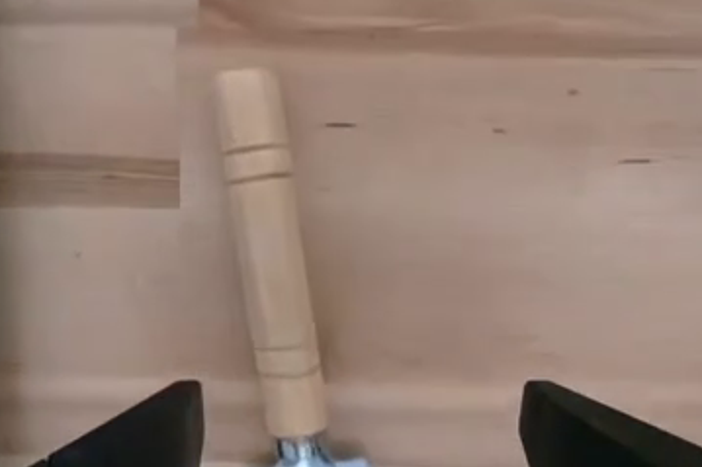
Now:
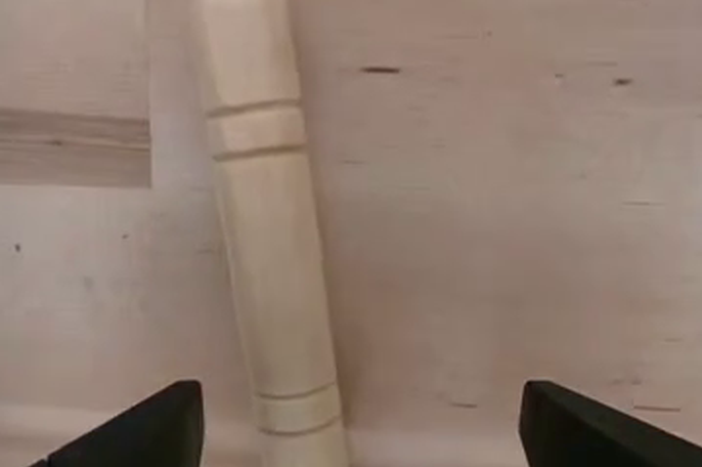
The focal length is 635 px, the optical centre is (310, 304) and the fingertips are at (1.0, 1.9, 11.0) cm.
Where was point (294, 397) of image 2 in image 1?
[285, 349]
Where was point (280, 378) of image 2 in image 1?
[275, 336]
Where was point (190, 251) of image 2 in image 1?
[207, 251]
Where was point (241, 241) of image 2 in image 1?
[248, 239]
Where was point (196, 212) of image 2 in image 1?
[212, 223]
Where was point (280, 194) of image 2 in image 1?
[276, 206]
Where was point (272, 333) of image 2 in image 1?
[269, 304]
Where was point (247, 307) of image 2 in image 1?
[251, 287]
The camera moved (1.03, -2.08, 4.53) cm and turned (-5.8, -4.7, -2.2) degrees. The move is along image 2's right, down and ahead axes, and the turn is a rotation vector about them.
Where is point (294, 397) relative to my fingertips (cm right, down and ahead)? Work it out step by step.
Same point in image 1: (285, 349)
Lens distortion: small
Without the rotation = (285, 349) rotated by (5.8, 4.7, 2.2) degrees = (337, 285)
Disparity in y = 285 - 397 = -112 px
Pixels from centre = 285 - 304 = -19 px
Depth = (focal length * move down - pixels from centre * move ahead) / disparity = (635 * (-2.08) - (-19) * 4.53) / (-112) = (-1320.8 - (-86.07)) / (-112) = -1234.73 / (-112) = 11.0 cm
Right of the camera = (x - centre x) * depth / focal length = (294 - 310) * 11.0 / 635 = -0.3 cm
Down from the camera = (y - centre y) * depth / focal length = (397 - 304) * 11.0 / 635 = 1.6 cm
From the fingertips = (right, down, depth) - fingertips = (-0.3, 1.6, 11.0) - (1.0, 1.9, 11.0) = (-1.3, -0.3, 0.0) cm
Would the fingertips close on that exact spot? yes
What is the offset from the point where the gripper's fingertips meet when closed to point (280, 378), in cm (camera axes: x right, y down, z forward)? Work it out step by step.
Same point in image 1: (275, 336)
Lens distortion: small
Without the rotation = (275, 336) rotated by (5.8, 4.7, 2.2) degrees = (327, 271)
Disparity in y = 271 - 378 = -107 px
Pixels from centre = 271 - 304 = -33 px
Depth = (focal length * move down - pixels from centre * move ahead) / disparity = (635 * (-2.08) - (-33) * 4.53) / (-107) = (-1320.8 - (-149.49)) / (-107) = -1171.31 / (-107) = 10.9 cm
Right of the camera = (x - centre x) * depth / focal length = (280 - 310) * 10.9 / 635 = -0.5 cm
Down from the camera = (y - centre y) * depth / focal length = (378 - 304) * 10.9 / 635 = 1.3 cm
From the fingertips = (right, down, depth) - fingertips = (-0.5, 1.3, 10.9) - (1.0, 1.9, 11.0) = (-1.5, -0.6, -0.1) cm
Would the fingertips close on that exact spot? yes
